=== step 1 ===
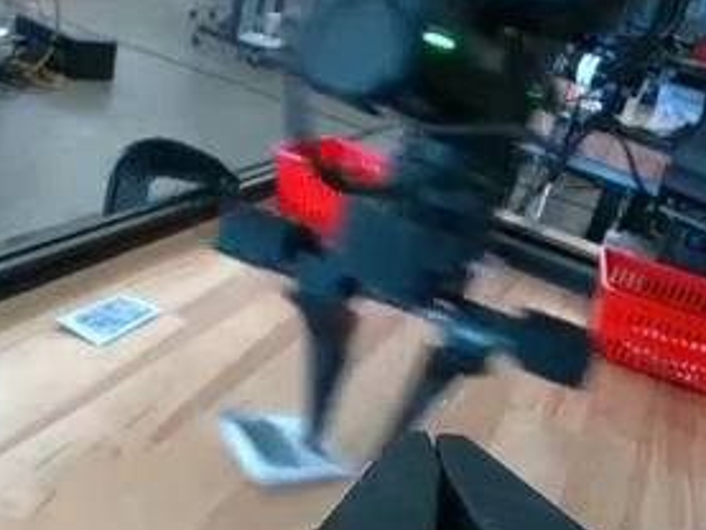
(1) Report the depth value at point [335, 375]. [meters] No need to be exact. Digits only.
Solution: 0.40
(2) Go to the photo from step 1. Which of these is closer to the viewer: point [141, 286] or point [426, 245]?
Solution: point [426, 245]
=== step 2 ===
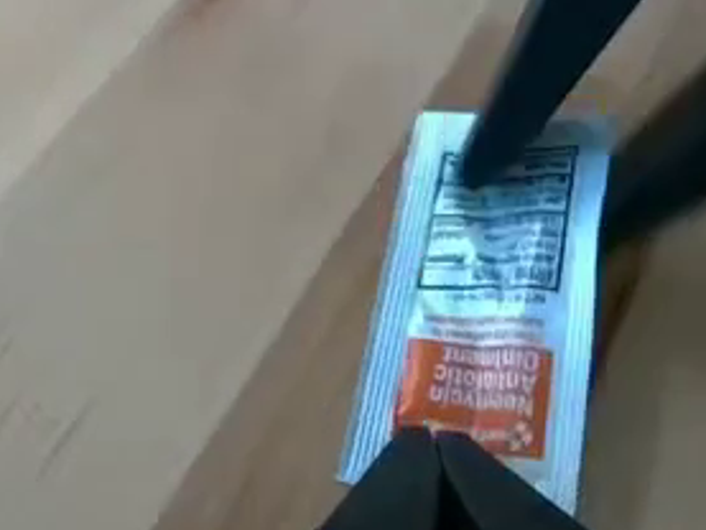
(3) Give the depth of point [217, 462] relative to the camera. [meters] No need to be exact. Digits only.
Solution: 0.09
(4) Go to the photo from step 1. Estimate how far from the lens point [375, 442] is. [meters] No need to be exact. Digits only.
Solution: 0.43
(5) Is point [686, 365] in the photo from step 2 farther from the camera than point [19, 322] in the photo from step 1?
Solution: No.
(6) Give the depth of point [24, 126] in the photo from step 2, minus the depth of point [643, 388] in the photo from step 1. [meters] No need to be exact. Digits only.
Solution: -0.47
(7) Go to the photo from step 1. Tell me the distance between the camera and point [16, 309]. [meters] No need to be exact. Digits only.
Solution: 0.46
